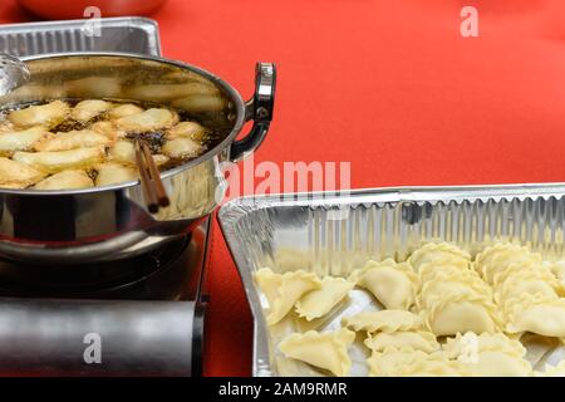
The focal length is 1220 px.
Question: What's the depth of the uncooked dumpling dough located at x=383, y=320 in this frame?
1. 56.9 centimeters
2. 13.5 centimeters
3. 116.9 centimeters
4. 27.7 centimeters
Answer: 3

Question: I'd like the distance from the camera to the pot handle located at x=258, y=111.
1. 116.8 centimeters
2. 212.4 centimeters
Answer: 1

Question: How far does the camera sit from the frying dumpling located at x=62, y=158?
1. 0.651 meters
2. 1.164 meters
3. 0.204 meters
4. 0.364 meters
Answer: 2

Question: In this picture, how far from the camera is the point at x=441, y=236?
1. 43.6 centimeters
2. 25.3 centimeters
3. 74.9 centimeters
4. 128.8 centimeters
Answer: 4

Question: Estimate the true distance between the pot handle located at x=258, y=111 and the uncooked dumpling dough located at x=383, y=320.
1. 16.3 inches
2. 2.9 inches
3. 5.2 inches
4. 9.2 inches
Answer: 4

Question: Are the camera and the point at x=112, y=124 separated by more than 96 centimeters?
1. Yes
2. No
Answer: 1

